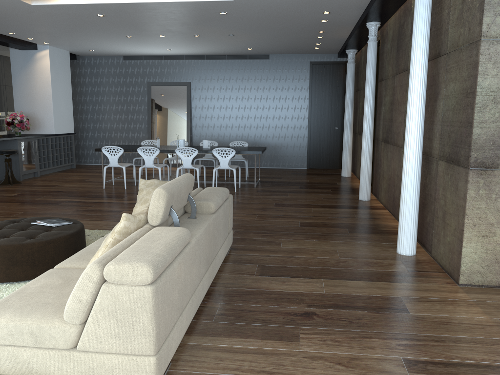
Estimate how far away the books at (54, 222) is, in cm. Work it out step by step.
Endpoints: (32, 223), (72, 222)
True size ~ 39.5 cm
Apparent size = sqrt((72 - 32)**2 + (223 - 222)**2) = 40 px
Focal length ~ 430 px
Depth = focal length * true size / apparent size = 430 * 39.5 / 40 = 424.6 cm
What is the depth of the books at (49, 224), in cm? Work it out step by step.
Endpoints: (31, 222), (71, 223)
True size ~ 38.5 cm
Apparent size = sqrt((71 - 31)**2 + (223 - 222)**2) = 40 px
Depth = focal length * true size / apparent size = 430 * 38.5 / 40 = 413.9 cm
